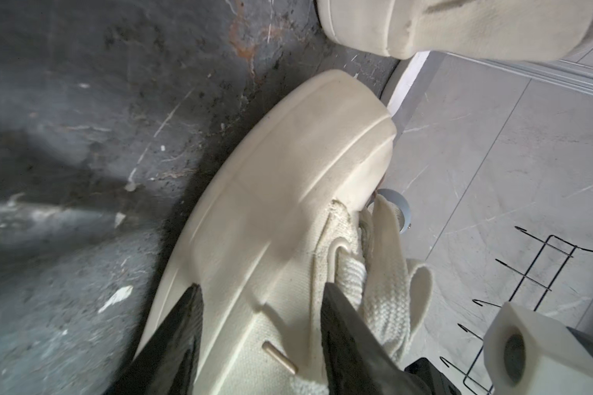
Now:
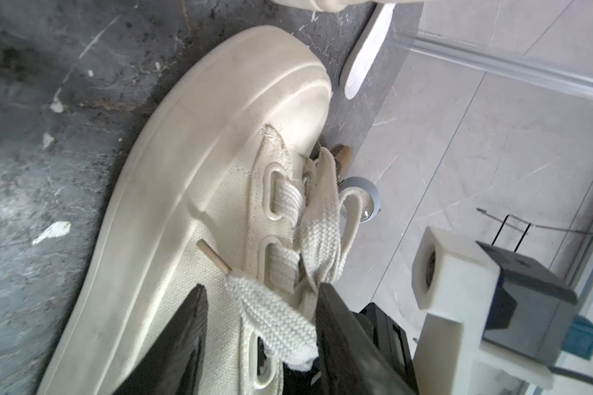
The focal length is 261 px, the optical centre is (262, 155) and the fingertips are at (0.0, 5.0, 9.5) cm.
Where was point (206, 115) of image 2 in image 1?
[269, 195]
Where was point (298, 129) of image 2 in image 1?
[362, 194]
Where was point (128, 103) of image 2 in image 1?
[193, 168]
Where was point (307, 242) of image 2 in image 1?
[373, 322]
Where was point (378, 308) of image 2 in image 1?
[431, 365]
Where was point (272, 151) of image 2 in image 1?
[337, 225]
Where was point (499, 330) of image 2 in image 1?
out of view
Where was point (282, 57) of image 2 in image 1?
[351, 117]
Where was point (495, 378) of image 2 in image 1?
out of view
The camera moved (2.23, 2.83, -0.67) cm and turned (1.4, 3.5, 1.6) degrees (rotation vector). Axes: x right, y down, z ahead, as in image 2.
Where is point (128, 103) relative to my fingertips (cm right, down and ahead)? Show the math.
In image 1: (193, 168)
Lens distortion: small
Corrected for the turn = (193, 168) rotated by (-1.4, -3.5, -1.6) degrees = (176, 177)
Parallax in y = 177 - 103 = 74 px
Pixels from centre = 177 - 155 = 22 px
Depth = (focal length · move down - pixels from centre · move ahead) / parallax = (261 · 2.83 - 22 · (-0.67)) / 74 = (738.63 - (-14.74)) / 74 = 753.37 / 74 = 10.2 cm
Right of the camera = (x - centre x) · depth / focal length = (128 - 262) · 10.2 / 261 = -5.2 cm
Down from the camera = (y - centre y) · depth / focal length = (103 - 155) · 10.2 / 261 = -2.0 cm
Offset = (right, down, depth) - fingertips = (-5.2, -2.0, 10.2) - (0.0, 5.0, 9.5) = (-5.2, -7.0, 0.7) cm
Would the fingertips close on that exact spot? no
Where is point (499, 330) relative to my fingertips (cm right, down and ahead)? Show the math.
In image 1: out of view, so can't triangulate
Estimated depth ≈ 9.8 cm
Right of the camera ≈ 8.9 cm
Down from the camera ≈ 6.2 cm
Offset = (right, down, depth) - fingertips = (8.9, 6.2, 9.8) - (0.0, 5.0, 9.5) = (8.9, 1.2, 0.3) cm
Would the fingertips close on that exact spot? no
